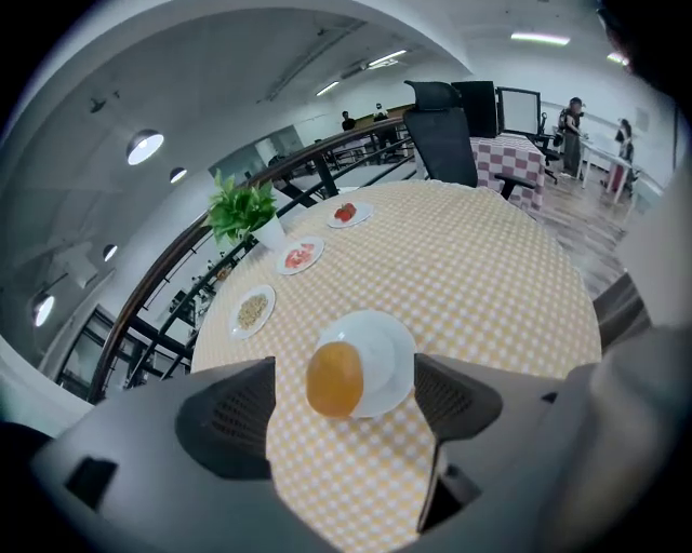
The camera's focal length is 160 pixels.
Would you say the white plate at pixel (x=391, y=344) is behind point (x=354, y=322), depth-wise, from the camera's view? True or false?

false

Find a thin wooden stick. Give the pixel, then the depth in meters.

not in this picture

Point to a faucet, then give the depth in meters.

faucet not found

